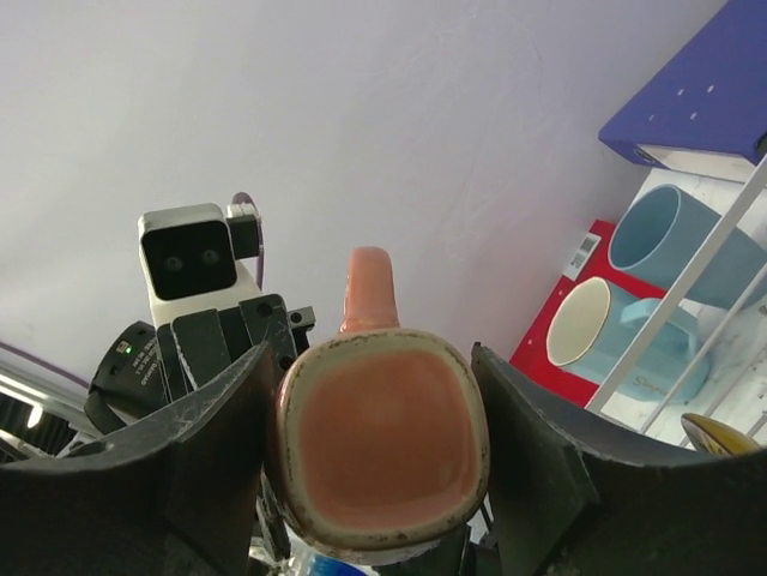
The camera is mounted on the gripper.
Let's figure out how wide the pink speckled mug near (379, 467) is. No need to be exact. Don't use digits. Five centimetres.
